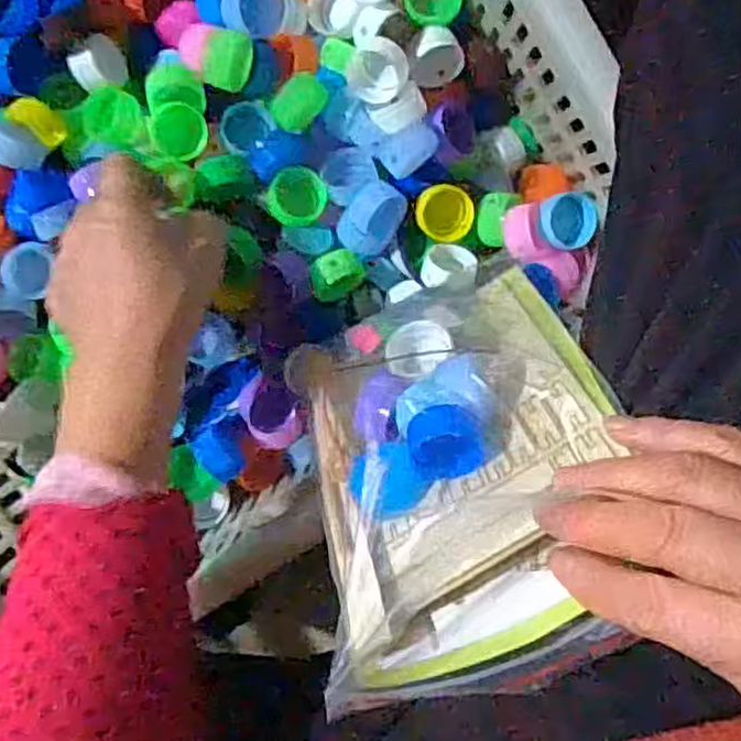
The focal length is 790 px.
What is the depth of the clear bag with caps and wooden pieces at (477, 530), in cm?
35.3
